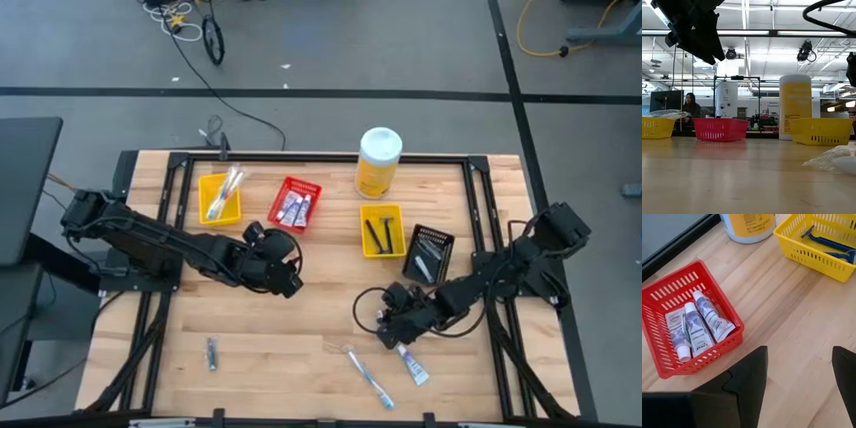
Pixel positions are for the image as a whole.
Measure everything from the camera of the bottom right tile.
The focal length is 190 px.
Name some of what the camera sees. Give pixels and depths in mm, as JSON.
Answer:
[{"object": "red bin", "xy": [686, 327], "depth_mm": 316}]

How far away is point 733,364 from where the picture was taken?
0.940 ft

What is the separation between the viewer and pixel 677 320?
32.8 centimetres

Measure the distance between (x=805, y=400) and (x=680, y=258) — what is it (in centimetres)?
35.9

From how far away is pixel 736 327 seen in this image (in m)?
0.282

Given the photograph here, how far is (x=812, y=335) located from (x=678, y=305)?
22.9cm

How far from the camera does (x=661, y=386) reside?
0.296m

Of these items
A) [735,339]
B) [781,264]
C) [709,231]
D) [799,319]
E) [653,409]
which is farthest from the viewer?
[709,231]

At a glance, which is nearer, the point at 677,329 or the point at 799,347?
the point at 799,347

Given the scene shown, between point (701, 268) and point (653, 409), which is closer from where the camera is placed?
point (653, 409)

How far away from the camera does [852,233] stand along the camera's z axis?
1.056 ft

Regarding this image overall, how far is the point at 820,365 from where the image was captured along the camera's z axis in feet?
0.832

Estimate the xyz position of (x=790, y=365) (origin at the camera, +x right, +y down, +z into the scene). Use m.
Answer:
(0.058, 0.063, 0.264)

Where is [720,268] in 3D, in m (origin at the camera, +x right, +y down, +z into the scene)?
(-0.053, -0.100, 0.383)

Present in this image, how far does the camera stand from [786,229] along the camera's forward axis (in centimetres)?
33.4

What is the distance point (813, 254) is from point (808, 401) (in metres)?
0.218

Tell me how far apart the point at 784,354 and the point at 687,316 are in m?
0.162

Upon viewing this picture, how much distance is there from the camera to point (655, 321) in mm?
314
